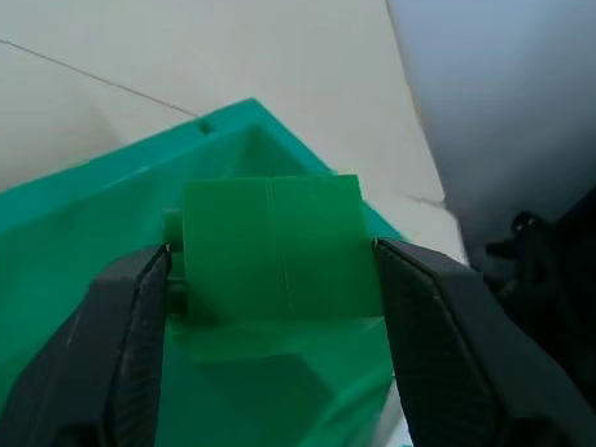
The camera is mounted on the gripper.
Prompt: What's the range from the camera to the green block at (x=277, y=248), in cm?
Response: About 10.0 cm

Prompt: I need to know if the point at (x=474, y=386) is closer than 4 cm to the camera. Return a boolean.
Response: False

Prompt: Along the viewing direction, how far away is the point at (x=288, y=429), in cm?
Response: About 20.0 cm

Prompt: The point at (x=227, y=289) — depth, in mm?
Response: About 95 mm

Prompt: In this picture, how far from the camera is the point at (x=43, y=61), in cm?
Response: About 27.4 cm

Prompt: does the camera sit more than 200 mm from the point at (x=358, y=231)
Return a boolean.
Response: False

